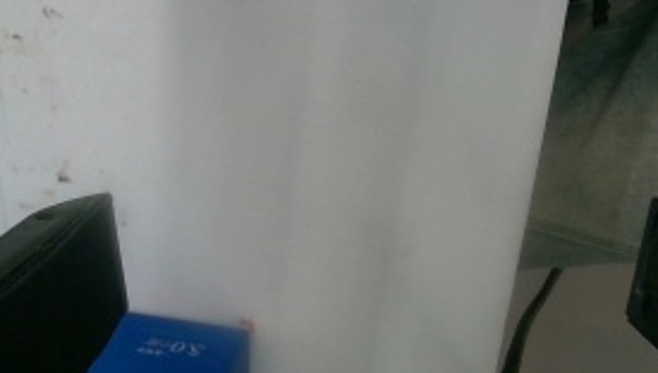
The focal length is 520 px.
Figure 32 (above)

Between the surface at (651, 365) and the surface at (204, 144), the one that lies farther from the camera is the surface at (651, 365).
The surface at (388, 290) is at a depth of 28.8 centimetres.
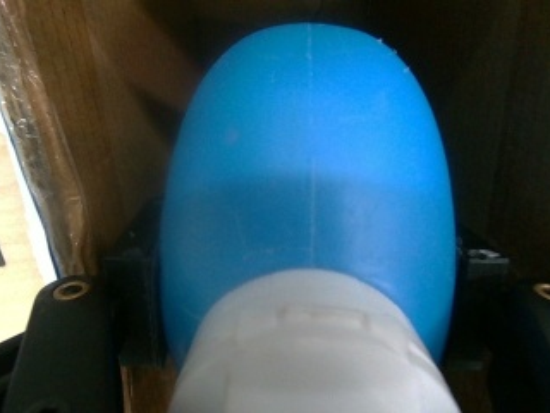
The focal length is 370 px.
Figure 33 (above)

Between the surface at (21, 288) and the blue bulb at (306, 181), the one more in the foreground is the blue bulb at (306, 181).
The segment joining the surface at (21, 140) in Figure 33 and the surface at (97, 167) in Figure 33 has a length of 1.2 centimetres.
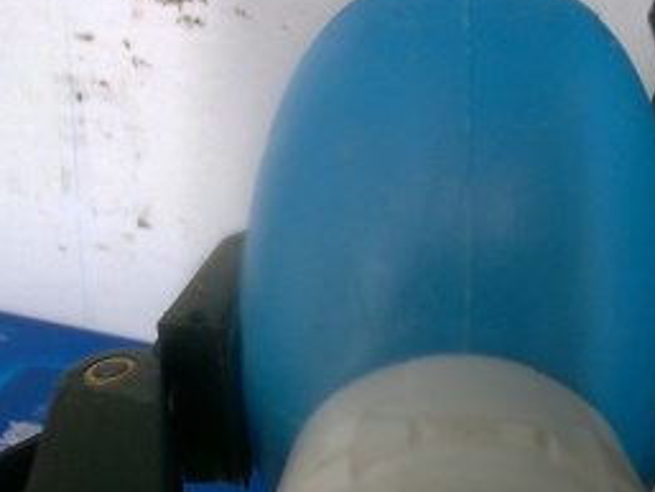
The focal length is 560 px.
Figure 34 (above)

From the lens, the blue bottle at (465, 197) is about 6.8 centimetres away.
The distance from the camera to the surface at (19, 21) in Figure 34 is 30.5 centimetres.
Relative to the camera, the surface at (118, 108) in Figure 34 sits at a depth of 31.0 centimetres.
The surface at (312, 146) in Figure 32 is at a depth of 27.3 centimetres.
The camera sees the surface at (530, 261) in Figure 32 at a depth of 43.7 centimetres.
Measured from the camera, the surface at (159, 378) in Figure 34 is 7.4 centimetres away.
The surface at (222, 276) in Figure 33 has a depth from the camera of 7.1 centimetres.
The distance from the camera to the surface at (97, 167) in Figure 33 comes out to 6.5 centimetres.
